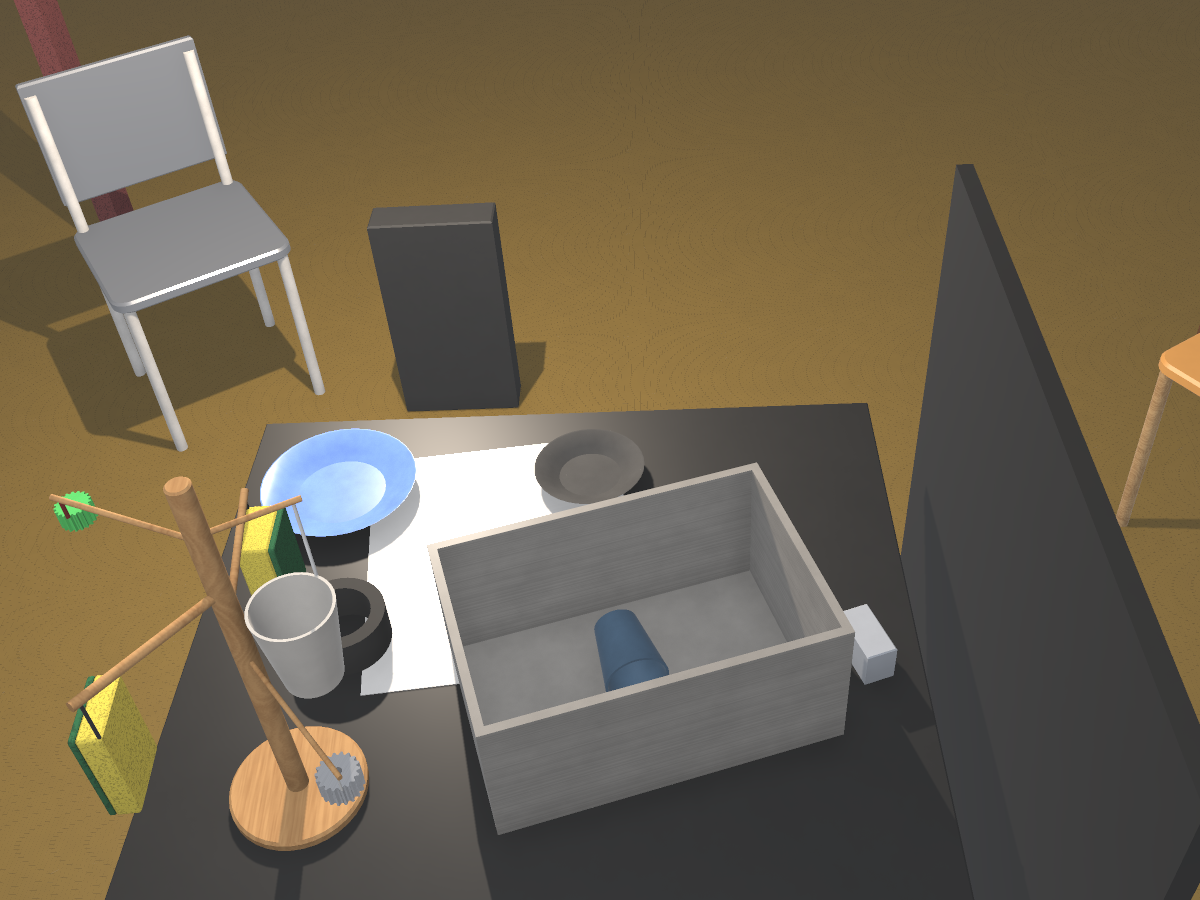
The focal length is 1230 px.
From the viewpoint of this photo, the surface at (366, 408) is 11 feet away.
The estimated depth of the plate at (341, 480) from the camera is 5 feet.
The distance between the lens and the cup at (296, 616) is 4 feet.
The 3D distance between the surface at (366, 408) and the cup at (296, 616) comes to 7 feet.
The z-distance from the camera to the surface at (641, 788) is 4 feet.
